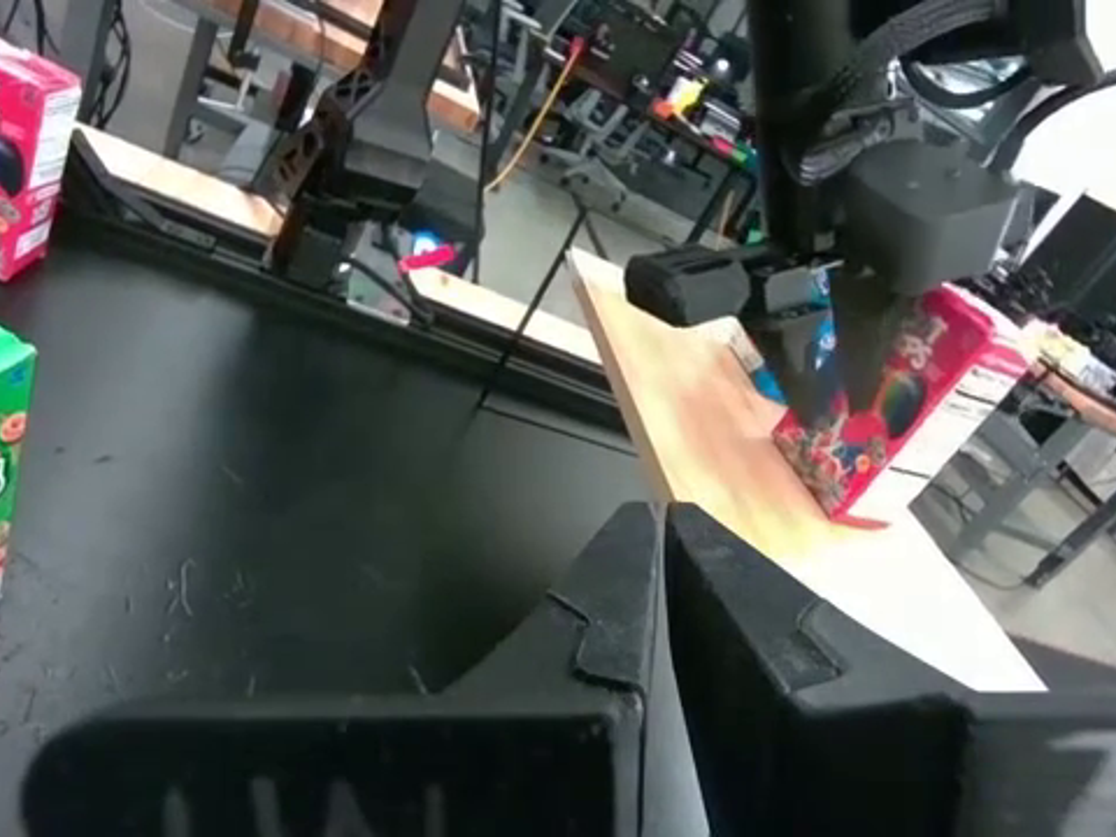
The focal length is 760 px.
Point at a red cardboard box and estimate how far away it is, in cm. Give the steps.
Position in the image: (873, 454)
Opposite edges: (812, 489), (1009, 322)
Apparent size = √((1009 − 812)² + (489 − 322)²) = 258 px
Physical size ≈ 12.5 cm
Depth = focal length × physical size ÷ apparent size = 760 × 12.5 ÷ 258 = 36.8 cm
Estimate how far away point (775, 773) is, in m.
0.061
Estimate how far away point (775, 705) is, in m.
0.060
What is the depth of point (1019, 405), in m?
3.431
